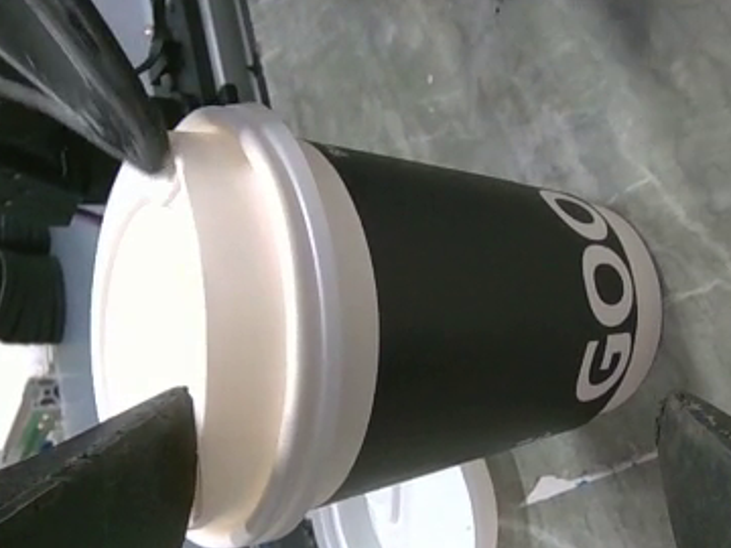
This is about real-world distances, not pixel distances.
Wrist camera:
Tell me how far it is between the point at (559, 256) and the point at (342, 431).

Roughly 2.6 inches in a straight line.

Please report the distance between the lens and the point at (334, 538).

Looks like 12.2 inches.

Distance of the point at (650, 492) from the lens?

Around 7.9 inches.

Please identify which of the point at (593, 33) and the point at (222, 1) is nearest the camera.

I'd say the point at (593, 33).

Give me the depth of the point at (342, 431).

Estimated at 5.4 inches.

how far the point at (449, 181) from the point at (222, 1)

Just about 13.2 inches.

